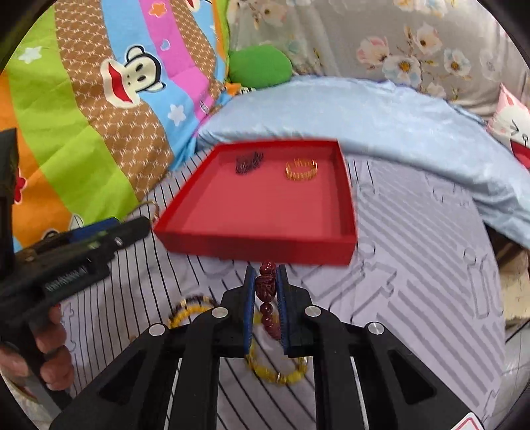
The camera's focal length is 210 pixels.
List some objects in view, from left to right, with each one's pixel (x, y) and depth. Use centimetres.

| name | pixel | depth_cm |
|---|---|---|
| gold bracelet | [155, 217] | 33.1 |
| gold bracelet | [174, 322] | 19.4 |
| red box | [261, 214] | 29.7 |
| green pillow | [263, 66] | 80.3 |
| gold bracelet | [271, 376] | 14.9 |
| gold bracelet | [312, 164] | 36.4 |

